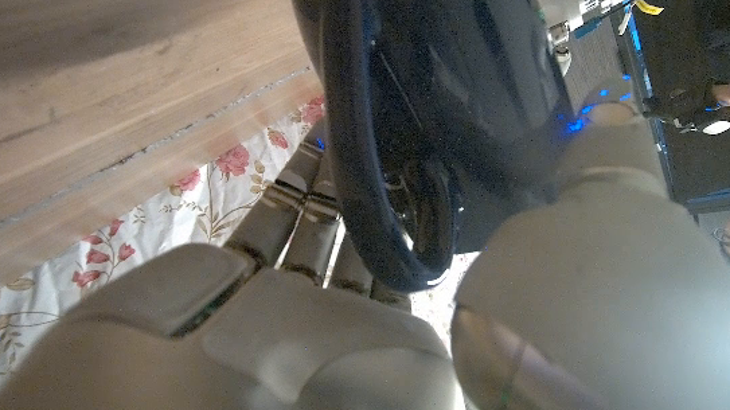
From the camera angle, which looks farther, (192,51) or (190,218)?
(190,218)

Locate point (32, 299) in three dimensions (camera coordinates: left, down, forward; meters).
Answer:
(0.431, 0.114, 0.406)

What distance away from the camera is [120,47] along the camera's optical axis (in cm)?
13.8

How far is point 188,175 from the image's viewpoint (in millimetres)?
534

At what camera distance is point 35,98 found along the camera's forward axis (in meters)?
0.13

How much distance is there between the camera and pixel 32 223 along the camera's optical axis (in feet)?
0.85

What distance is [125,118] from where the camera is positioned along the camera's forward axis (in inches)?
7.91

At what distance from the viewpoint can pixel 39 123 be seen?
5.83 inches

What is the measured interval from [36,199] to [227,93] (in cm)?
15.4

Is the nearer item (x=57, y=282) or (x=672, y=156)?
(x=57, y=282)

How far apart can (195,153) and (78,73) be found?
1.019 feet

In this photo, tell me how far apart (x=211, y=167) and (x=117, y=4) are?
19.03 inches

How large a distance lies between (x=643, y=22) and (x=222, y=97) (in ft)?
5.15

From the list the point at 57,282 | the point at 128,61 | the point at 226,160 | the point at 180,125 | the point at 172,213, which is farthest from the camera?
the point at 226,160

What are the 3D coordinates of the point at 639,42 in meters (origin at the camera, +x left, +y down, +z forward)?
(-1.095, -0.598, 1.179)

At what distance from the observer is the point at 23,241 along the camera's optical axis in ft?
0.94

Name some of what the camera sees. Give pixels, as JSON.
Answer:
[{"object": "mug", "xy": [440, 94]}]

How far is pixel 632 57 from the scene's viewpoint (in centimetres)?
122.4
